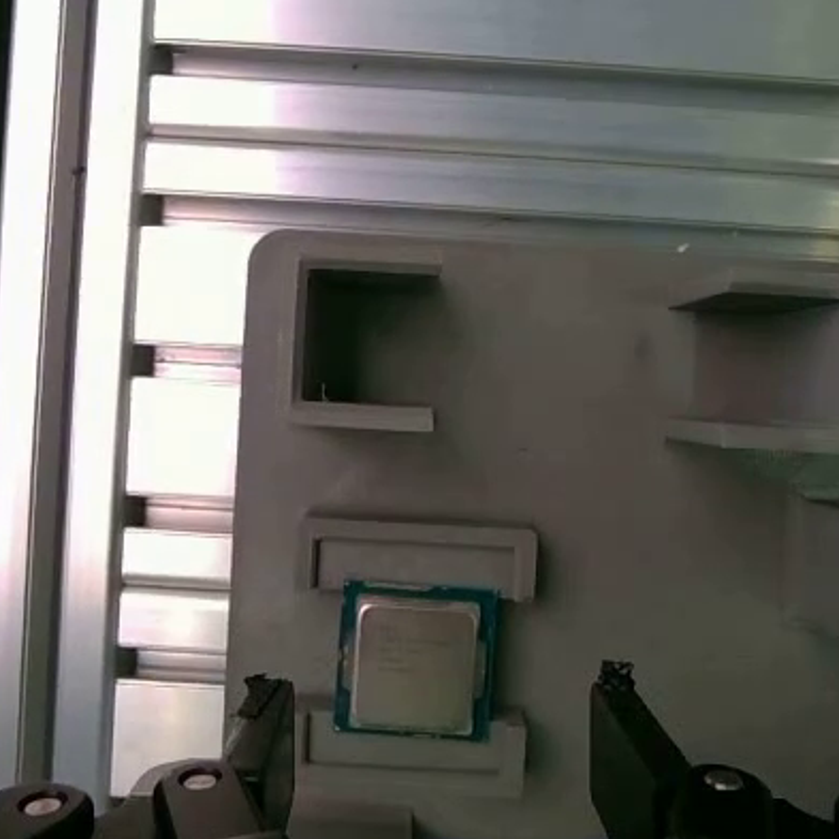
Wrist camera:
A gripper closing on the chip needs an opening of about 3.6 centimeters.
